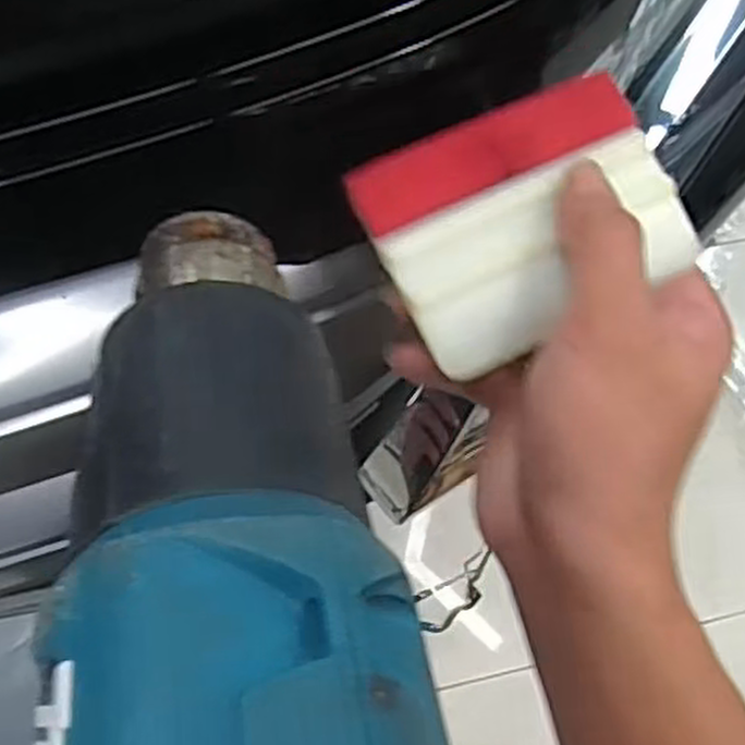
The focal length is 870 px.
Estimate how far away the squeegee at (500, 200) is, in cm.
28.2
